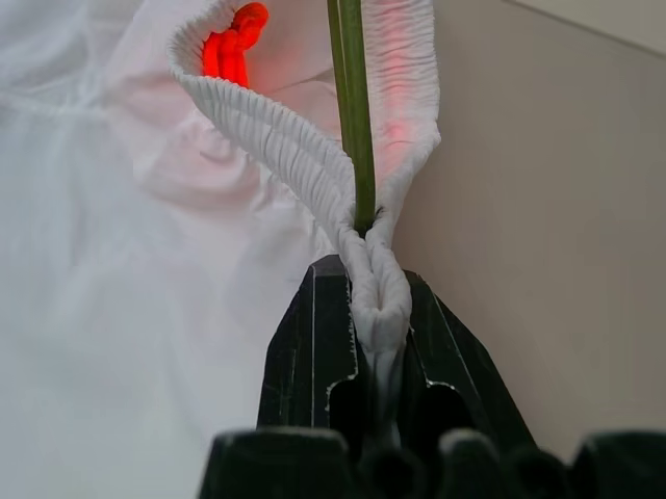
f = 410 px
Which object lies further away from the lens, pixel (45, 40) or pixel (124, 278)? pixel (45, 40)
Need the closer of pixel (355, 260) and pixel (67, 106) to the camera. pixel (355, 260)
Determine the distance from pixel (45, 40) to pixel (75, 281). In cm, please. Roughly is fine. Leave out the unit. 14
